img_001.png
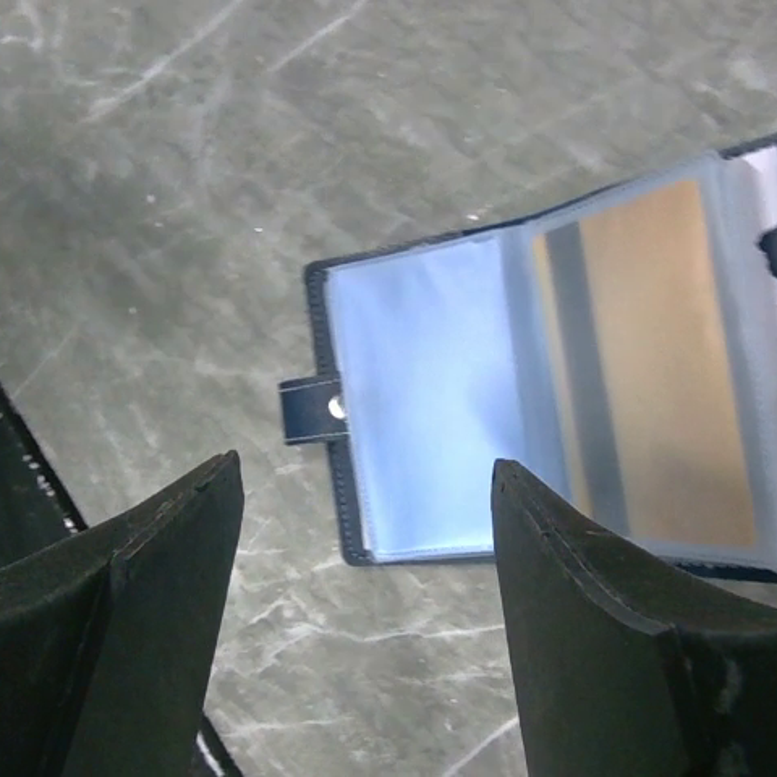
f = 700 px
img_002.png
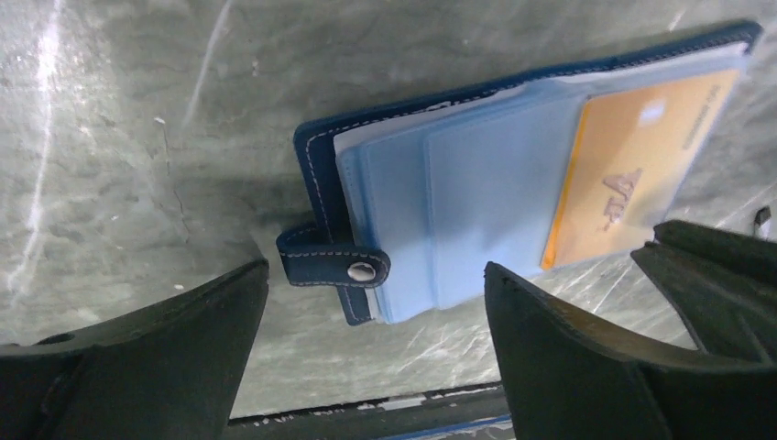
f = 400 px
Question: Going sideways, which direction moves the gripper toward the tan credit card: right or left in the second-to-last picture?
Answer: right

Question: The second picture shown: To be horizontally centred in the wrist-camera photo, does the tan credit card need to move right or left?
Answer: left

